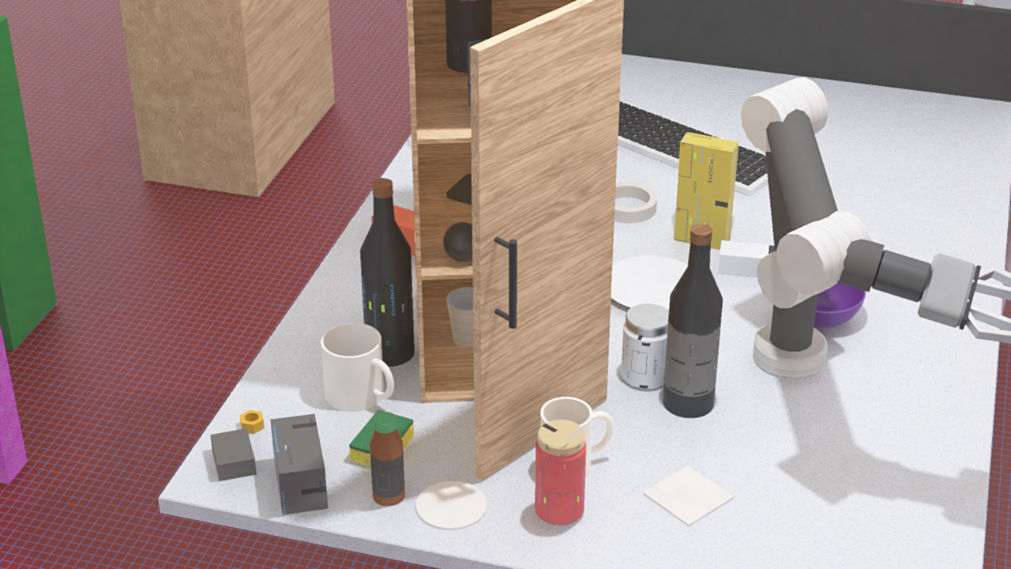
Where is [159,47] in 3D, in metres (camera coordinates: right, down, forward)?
(-0.860, -0.587, 4.216)

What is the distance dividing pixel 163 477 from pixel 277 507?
3.934 feet

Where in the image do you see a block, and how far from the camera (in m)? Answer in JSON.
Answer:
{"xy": [233, 454], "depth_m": 2.368}

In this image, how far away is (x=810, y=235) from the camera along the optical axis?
7.121 feet

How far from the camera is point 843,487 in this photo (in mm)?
2356

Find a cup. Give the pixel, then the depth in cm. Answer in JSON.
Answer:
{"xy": [461, 315], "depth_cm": 258.0}

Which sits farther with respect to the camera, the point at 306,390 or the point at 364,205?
the point at 364,205

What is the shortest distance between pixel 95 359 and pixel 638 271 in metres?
1.52

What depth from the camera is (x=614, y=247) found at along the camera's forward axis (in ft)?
9.43

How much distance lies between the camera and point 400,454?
2285 millimetres

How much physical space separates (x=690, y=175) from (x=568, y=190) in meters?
0.62

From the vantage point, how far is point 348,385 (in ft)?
8.10

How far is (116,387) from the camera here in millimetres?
3704

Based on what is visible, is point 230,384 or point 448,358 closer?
point 448,358

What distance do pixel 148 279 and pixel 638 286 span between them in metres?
1.68

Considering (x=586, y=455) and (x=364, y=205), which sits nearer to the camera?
(x=586, y=455)

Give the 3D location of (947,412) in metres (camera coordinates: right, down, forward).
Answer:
(0.650, 0.188, 2.497)

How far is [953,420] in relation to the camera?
8.136ft

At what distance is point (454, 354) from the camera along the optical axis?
2.61 meters
